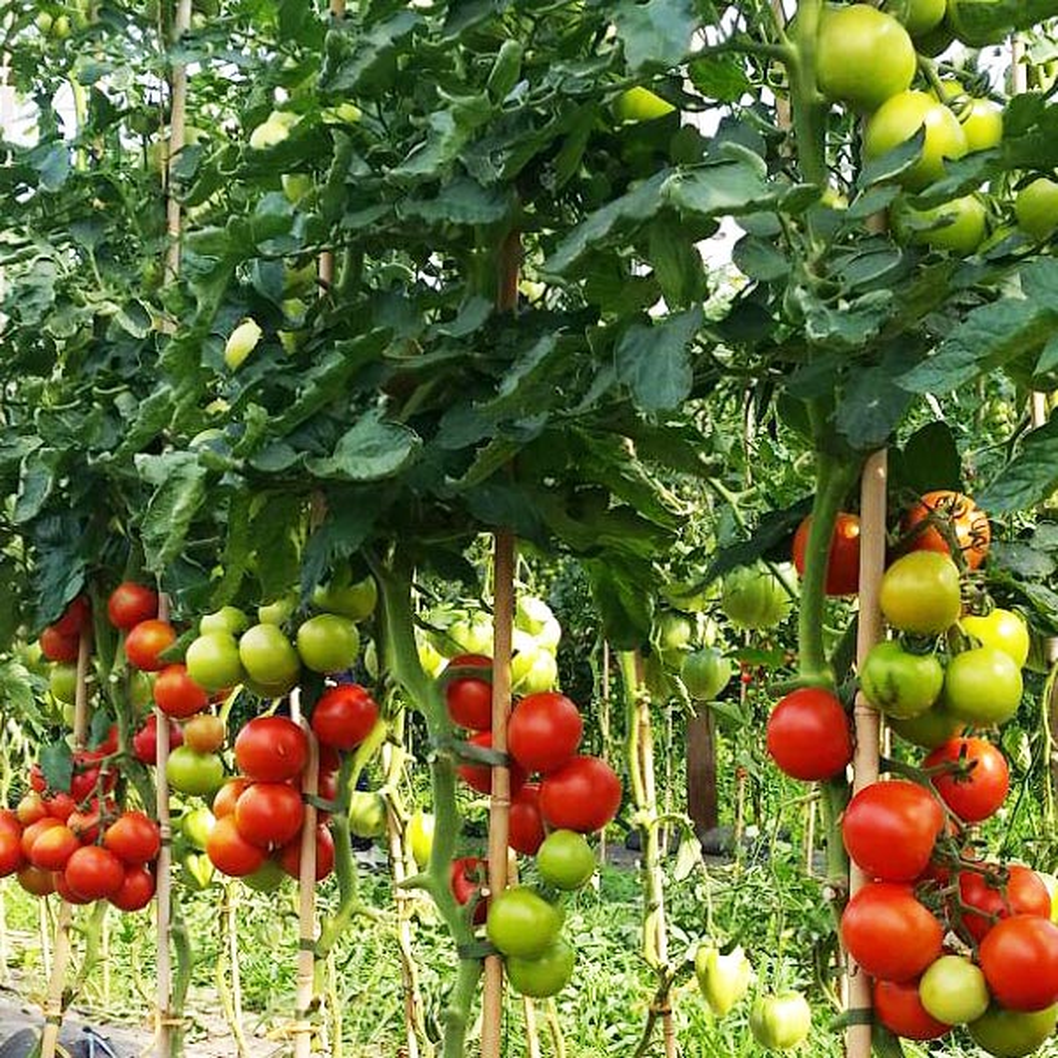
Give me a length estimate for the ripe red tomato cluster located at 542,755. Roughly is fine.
That's around 0.2 m.
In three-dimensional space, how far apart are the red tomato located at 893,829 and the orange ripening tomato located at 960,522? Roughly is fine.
Roughly 0.3 m.
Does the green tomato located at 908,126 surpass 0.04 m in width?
yep
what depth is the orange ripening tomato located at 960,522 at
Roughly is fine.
1.6 m or so.
